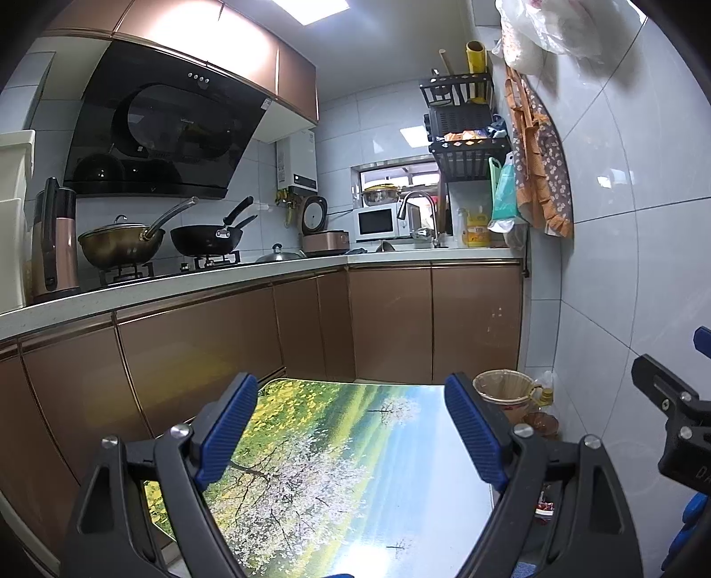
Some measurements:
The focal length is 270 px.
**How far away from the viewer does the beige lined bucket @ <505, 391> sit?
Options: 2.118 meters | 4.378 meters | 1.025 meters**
1.025 meters

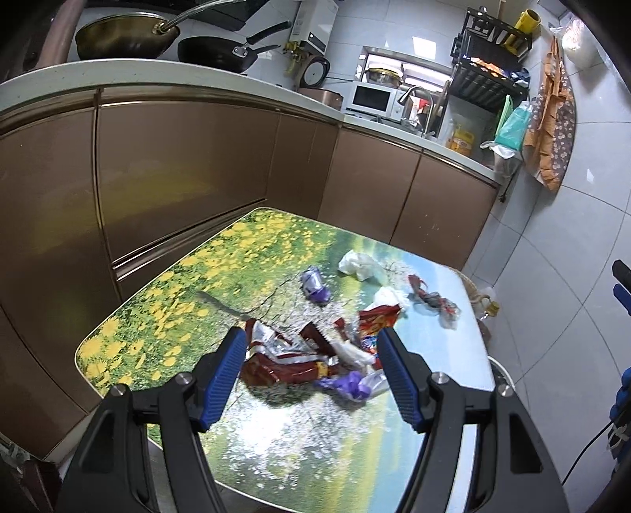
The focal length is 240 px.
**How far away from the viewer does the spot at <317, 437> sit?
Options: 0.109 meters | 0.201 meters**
0.201 meters

